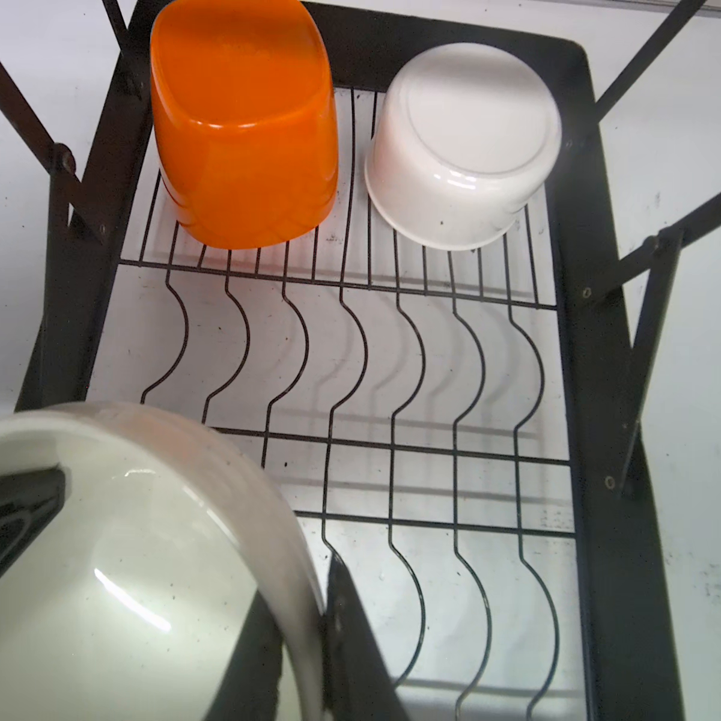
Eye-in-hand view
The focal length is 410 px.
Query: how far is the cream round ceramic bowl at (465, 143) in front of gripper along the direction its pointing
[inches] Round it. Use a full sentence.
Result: Measured along the approach axis, the fingertips are short of the cream round ceramic bowl at (465, 143) by 7 in.
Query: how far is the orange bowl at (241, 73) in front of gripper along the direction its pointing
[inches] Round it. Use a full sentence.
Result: Measured along the approach axis, the fingertips are short of the orange bowl at (241, 73) by 6 in.
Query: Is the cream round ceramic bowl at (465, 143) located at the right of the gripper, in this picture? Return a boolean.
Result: True
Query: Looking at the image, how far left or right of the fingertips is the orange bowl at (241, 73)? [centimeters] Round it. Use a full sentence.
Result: The side offset from the fingertips to the orange bowl at (241, 73) works out to 3 cm to the left.
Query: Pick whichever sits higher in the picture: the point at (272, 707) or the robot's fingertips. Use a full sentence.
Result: In the picture, the robot's fingertips appear higher than the point at (272, 707).
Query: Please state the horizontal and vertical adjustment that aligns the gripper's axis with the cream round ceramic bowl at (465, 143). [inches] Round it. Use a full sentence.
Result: To center the cream round ceramic bowl at (465, 143) on the tool axis, the gripper moves 3 in to the right and 3 in up.
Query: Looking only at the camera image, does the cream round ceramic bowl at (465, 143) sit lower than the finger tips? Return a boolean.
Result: False.
